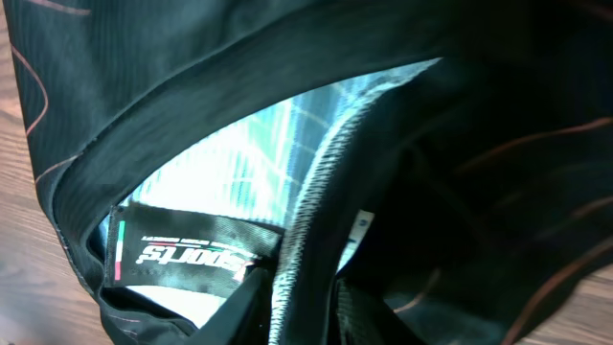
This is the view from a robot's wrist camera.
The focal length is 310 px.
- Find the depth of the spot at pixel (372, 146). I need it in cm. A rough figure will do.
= 8
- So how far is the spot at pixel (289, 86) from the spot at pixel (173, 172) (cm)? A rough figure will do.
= 4
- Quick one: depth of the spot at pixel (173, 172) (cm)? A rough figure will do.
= 9
